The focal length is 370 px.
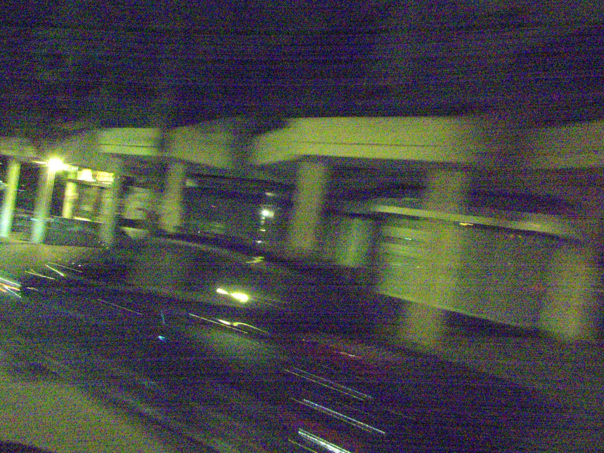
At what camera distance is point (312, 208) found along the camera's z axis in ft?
22.4

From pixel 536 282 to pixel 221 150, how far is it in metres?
6.94

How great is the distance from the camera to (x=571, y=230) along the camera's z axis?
6902 mm

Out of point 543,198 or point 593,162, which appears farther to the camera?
point 543,198

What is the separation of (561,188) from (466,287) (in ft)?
7.46

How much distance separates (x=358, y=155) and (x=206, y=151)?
158 inches

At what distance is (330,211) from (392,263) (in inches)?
117

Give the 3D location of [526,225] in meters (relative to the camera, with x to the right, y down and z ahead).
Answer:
(3.88, 0.00, 6.68)

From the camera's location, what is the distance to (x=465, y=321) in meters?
7.09

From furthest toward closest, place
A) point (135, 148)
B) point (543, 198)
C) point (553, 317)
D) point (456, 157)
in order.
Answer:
point (135, 148) > point (553, 317) > point (543, 198) > point (456, 157)

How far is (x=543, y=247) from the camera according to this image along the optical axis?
702cm

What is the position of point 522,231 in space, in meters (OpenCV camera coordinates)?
(3.97, 0.10, 6.95)

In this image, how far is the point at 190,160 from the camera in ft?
27.6

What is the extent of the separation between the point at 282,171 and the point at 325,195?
208 centimetres

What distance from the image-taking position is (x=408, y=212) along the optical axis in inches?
302

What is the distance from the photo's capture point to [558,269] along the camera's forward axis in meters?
7.27

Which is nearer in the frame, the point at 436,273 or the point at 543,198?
the point at 436,273

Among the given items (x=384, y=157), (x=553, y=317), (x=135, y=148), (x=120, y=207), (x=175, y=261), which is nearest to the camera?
(x=175, y=261)

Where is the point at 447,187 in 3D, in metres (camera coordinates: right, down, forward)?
(2.16, -0.56, 5.70)

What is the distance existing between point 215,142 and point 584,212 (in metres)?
7.51

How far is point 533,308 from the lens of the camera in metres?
7.05

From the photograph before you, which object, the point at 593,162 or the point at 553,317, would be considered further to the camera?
the point at 553,317

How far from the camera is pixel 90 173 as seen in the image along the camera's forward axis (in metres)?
12.8
